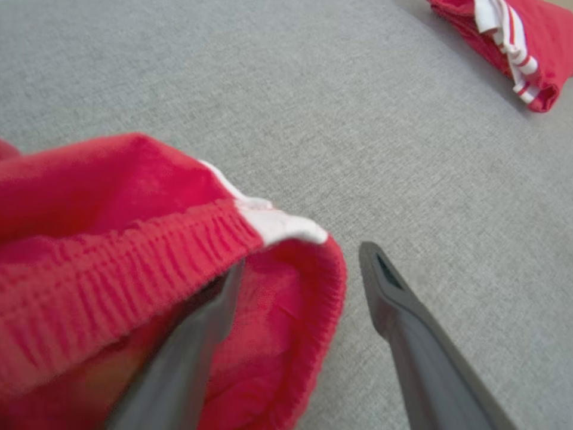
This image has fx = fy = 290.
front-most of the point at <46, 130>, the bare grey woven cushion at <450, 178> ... point at <46, 130>
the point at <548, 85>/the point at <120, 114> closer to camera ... point at <120, 114>
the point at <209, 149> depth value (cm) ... 13.8
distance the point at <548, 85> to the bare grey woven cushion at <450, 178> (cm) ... 11.9
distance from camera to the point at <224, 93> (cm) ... 15.9
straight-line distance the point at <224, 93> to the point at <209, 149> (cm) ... 4.1
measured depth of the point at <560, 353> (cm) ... 13.2
